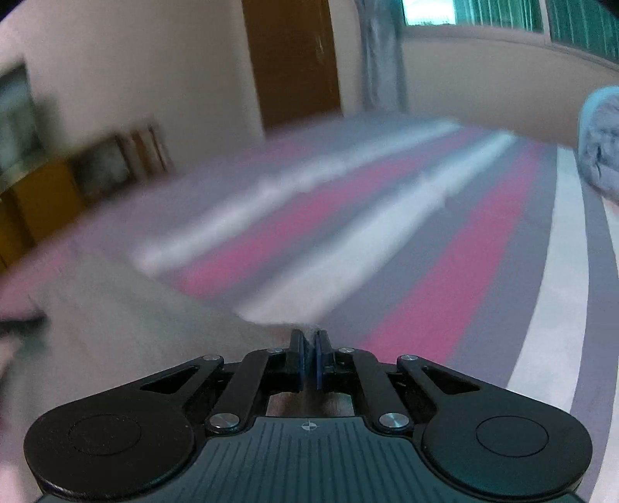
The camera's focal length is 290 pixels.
Depth of the pants at pixel [116, 321] from the viewer in m?
Answer:
0.173 m
Calculate the distance from the pants at pixel [116, 321] to the surface at [478, 305]. [m]
Answer:
0.247 m
I need to know which is nearer the camera, the surface at [126, 119] or the surface at [478, 305].
Answer:
the surface at [478, 305]
What's the camera depth reading for the surface at [381, 173] in m?
Answer:
0.361 m
Find the depth of the surface at [95, 156]. [m]
Answer:
1.197 m
The surface at [304, 255] and the surface at [277, 93]: which is further from the camera?
Answer:
the surface at [277, 93]
What's the depth to the surface at [121, 65] in m?
Answer:
1.122 m
what's the real distance the surface at [304, 255] to the surface at [95, 156]
[m]
Answer:
1.660 m
